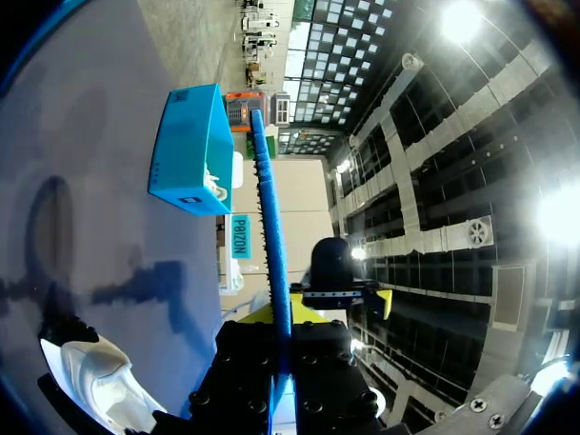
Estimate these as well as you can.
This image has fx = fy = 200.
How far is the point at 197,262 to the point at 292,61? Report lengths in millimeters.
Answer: 7348
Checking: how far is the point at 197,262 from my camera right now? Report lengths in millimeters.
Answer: 692
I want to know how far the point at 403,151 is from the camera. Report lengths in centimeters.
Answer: 520.4
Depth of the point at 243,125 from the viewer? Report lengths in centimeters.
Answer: 336.0
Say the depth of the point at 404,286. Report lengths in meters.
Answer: 5.266
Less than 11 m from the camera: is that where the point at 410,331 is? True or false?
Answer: True.
